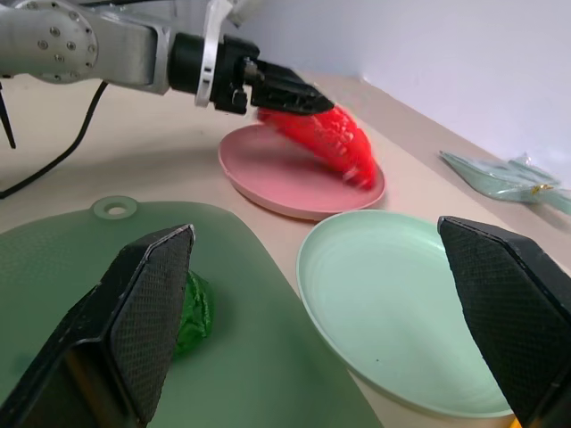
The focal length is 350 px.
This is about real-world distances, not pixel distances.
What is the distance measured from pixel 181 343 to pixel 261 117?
0.237 meters

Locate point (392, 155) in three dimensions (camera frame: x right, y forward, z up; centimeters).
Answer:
(16.2, 51.3, 8.3)

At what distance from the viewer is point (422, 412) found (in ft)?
0.682

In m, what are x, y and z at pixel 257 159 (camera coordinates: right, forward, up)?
(-0.027, 0.415, 0.063)

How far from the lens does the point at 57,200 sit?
11.90 inches

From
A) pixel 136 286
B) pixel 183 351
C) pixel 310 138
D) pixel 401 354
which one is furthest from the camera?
pixel 310 138

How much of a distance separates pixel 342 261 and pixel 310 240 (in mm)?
33

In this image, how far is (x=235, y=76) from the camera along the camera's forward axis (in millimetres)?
301

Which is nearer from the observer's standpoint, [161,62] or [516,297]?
[516,297]

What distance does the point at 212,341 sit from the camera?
0.220 m

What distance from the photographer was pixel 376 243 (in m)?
0.328

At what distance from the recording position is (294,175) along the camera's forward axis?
15.81 inches

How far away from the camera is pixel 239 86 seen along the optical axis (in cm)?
30.7

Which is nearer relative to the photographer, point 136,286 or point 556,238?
point 136,286

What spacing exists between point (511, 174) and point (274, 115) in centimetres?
37.8

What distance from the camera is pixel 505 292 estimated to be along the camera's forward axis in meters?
0.072

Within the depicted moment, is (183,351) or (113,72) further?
(113,72)

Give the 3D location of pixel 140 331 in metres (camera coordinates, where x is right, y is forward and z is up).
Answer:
(-0.026, 0.066, -0.022)

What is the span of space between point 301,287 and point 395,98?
2.129ft

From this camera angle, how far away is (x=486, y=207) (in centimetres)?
43.9

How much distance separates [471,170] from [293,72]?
0.314 metres

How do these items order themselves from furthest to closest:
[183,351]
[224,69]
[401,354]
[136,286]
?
[224,69] → [401,354] → [183,351] → [136,286]

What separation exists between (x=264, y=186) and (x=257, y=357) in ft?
0.633
